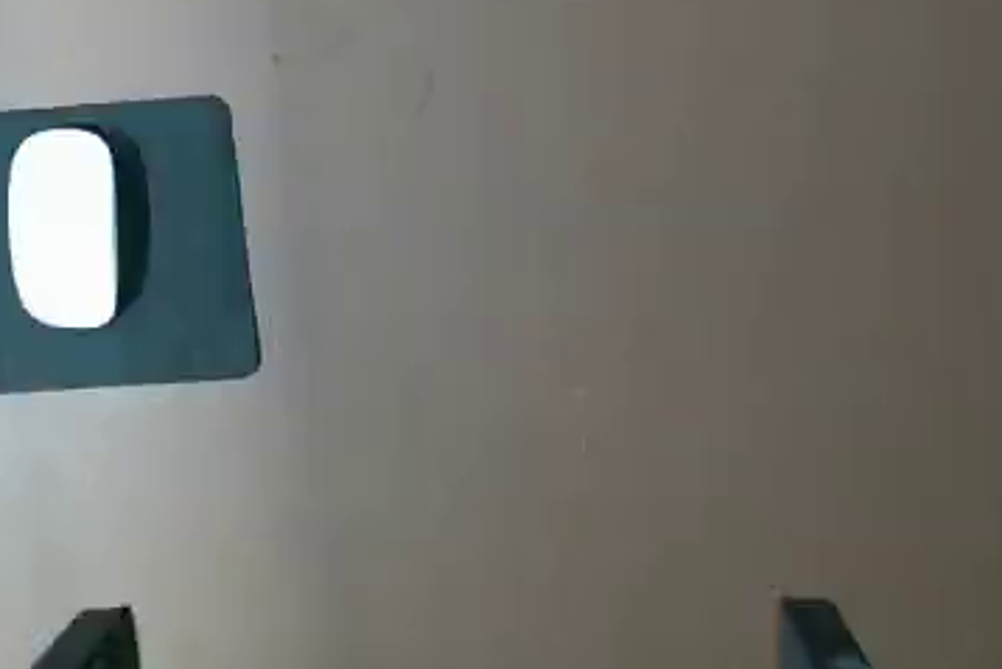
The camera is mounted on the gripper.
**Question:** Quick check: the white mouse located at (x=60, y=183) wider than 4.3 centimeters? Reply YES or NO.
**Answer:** YES.

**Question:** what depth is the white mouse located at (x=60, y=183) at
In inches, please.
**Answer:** 23.4 inches.

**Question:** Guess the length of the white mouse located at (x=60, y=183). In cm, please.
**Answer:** 11.1 centimeters.

